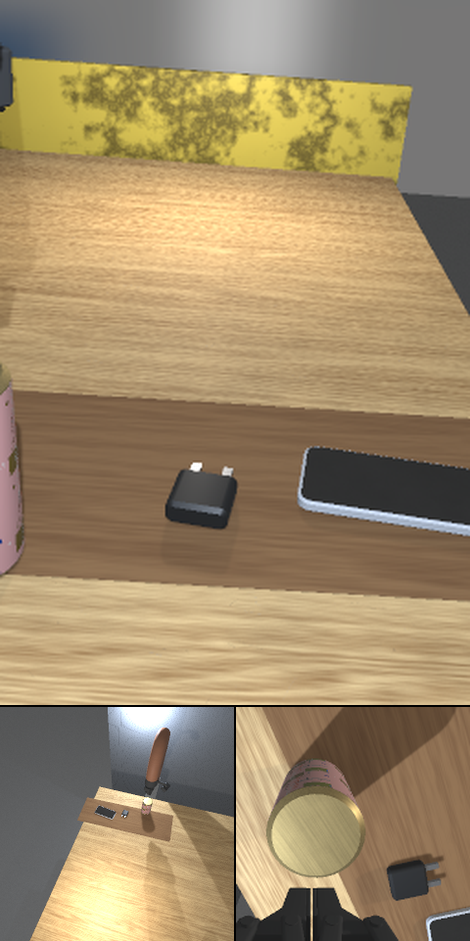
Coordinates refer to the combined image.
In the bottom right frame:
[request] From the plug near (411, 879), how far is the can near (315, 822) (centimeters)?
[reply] 18.4 cm.
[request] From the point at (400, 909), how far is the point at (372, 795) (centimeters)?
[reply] 14.8 cm.
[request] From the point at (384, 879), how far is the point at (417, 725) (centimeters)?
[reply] 17.3 cm.
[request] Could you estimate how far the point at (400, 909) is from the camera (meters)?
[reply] 0.372 m.
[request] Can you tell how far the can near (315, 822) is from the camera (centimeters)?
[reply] 18.9 cm.
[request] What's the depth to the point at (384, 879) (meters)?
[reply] 0.355 m.
